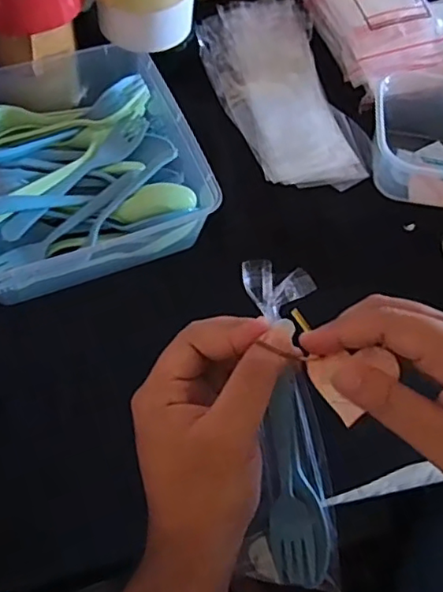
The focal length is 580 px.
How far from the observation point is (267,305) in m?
0.309

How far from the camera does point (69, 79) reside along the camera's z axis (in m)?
0.529

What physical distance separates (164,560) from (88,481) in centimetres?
21.2

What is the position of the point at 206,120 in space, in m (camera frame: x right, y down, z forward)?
(-0.015, -0.168, 0.541)

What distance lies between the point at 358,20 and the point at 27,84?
326 mm

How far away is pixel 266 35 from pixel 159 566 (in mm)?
507

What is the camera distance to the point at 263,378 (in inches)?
11.42

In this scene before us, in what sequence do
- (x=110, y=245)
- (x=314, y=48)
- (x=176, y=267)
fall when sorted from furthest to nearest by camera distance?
(x=314, y=48), (x=176, y=267), (x=110, y=245)

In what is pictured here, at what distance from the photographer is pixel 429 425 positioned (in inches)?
11.08

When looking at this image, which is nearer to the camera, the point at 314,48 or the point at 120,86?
the point at 120,86

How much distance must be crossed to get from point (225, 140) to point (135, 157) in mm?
97

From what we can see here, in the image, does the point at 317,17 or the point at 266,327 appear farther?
the point at 317,17

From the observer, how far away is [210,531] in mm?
286

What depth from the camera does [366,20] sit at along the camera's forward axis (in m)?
0.561

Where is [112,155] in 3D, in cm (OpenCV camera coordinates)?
(-9.3, -12.0, 48.1)

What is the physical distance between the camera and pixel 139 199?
1.504ft

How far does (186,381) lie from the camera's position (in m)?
0.306

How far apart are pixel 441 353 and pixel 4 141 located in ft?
1.296

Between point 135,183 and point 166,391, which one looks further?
point 135,183

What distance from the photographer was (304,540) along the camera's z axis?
35.5 centimetres

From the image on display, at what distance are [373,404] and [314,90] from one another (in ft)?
1.313

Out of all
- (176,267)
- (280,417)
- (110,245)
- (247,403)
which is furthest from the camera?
(176,267)

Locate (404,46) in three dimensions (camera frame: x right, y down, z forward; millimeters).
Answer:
(180, -247, 571)
